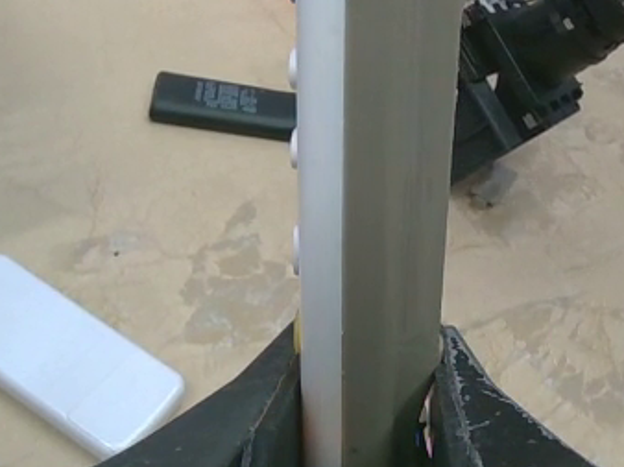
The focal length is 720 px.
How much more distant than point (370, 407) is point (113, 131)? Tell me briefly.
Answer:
Roughly 16.1 inches farther from the camera.
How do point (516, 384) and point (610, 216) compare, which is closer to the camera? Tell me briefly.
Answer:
Point (516, 384) is closer.
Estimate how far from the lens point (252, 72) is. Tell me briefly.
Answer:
Looks like 23.0 inches.
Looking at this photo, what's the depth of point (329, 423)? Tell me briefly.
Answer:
I'd say 4.1 inches.
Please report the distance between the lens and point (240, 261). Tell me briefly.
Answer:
Its depth is about 18.1 inches.
